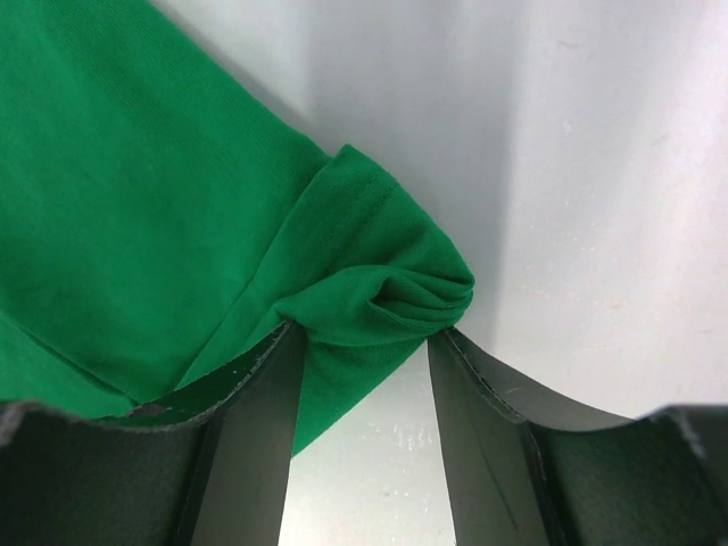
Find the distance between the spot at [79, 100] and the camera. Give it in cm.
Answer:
14.2
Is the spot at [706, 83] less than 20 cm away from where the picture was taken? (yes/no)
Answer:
Yes
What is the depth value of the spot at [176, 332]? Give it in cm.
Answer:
17.3
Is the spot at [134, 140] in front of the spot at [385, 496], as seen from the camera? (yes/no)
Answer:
Yes
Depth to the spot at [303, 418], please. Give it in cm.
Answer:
17.2
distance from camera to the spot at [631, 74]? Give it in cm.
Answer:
11.5
